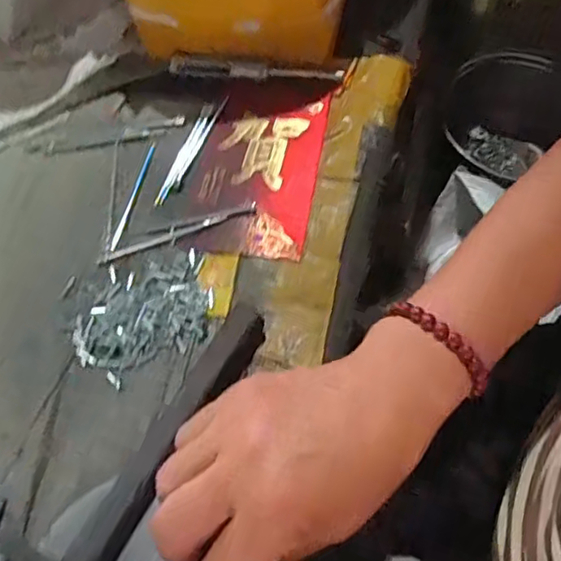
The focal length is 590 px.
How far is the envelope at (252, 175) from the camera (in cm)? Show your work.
Opposite edges: (255, 114), (255, 257)
True span across the line of sight ≈ 10.2 cm
Span in the image = 257 − 114 = 143 px
Depth = focal length × true span / span in the image = 590 × 10.2 / 143 = 42.1 cm
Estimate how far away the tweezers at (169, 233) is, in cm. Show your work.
Opposite edges: (98, 260), (256, 207)
True span across the line of sight ≈ 11.3 cm
Span in the image = √((256 − 98)² + (260 − 207)²) = 167 px
Depth = focal length × true span / span in the image = 590 × 11.3 / 167 = 39.9 cm
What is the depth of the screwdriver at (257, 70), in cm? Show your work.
Opposite edges: (169, 64), (343, 79)
True span across the line of sight ≈ 13.7 cm
Span in the image = √((343 − 169)² + (79 − 64)²) = 175 px
Depth = focal length × true span / span in the image = 590 × 13.7 / 175 = 46.2 cm
